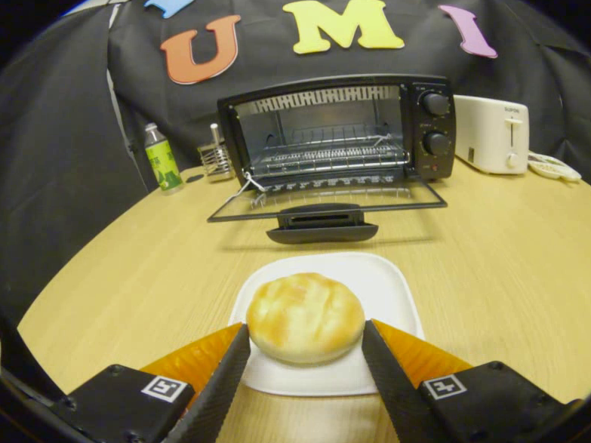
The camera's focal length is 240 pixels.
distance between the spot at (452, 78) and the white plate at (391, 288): 77.4 centimeters
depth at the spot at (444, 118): 25.4 centimeters
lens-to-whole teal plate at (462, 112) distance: not in the image
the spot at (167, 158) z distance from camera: 48.7 centimeters
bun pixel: (306, 318)
